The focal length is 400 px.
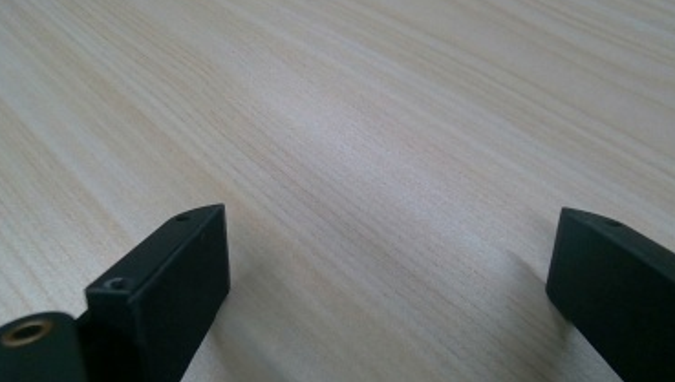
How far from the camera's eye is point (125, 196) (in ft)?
0.395

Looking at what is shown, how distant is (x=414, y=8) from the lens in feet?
0.516

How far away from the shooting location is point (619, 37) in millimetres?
149

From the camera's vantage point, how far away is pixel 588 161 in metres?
0.123

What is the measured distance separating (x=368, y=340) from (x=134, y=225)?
0.242 ft

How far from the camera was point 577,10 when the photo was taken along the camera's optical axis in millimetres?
157

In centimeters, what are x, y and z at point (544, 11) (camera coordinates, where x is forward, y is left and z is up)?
(15.6, -8.2, 7.1)

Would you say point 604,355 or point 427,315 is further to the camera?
point 427,315

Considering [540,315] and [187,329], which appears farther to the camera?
[540,315]

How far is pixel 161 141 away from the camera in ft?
0.424

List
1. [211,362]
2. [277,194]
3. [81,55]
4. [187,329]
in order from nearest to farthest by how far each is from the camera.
1. [187,329]
2. [211,362]
3. [277,194]
4. [81,55]

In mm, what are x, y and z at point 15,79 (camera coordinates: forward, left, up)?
(142, 113, 39)

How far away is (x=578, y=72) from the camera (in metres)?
0.140

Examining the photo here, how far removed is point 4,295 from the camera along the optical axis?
0.108 m

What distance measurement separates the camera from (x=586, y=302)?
0.080 m

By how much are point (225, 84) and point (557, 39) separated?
12.4cm

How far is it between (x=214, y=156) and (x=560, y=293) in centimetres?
10.2

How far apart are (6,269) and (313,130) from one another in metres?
0.095

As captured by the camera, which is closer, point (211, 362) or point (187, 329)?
point (187, 329)

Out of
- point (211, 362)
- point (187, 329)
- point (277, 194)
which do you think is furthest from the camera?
point (277, 194)

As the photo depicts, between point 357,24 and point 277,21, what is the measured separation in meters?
0.031

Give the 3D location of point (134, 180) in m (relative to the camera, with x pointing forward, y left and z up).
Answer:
(0.123, 0.062, 0.003)

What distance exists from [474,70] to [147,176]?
0.116m
